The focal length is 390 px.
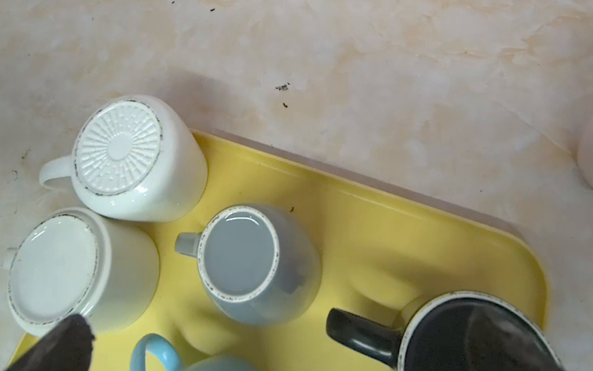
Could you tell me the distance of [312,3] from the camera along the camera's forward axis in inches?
15.96

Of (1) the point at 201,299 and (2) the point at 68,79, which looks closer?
(1) the point at 201,299

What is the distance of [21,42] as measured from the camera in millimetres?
459

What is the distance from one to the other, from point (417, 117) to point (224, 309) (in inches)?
8.90

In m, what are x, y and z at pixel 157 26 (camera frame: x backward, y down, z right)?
(-0.431, -0.175, -0.166)

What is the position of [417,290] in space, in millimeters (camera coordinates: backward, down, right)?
(-321, 72, 92)

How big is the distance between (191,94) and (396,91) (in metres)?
0.210

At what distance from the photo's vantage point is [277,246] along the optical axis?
9.49 inches

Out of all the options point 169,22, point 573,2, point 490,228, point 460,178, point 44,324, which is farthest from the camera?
point 169,22

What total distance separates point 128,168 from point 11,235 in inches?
7.79

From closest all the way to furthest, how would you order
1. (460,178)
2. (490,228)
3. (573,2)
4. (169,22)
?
(490,228) < (460,178) < (573,2) < (169,22)

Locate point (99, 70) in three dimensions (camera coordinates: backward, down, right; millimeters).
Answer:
(-427, -124, -229)

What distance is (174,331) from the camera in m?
0.342

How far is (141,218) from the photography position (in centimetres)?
30.6

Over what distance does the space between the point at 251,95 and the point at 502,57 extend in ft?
0.795

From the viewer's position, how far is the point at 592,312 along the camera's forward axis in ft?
0.994

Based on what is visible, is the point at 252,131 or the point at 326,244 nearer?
the point at 326,244

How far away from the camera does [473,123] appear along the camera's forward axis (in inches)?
13.67

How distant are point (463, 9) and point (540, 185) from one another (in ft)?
0.566

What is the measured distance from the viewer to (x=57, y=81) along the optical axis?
0.433m

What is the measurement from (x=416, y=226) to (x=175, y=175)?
19.7 cm

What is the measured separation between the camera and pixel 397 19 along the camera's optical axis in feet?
1.261

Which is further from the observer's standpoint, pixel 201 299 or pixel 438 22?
pixel 438 22
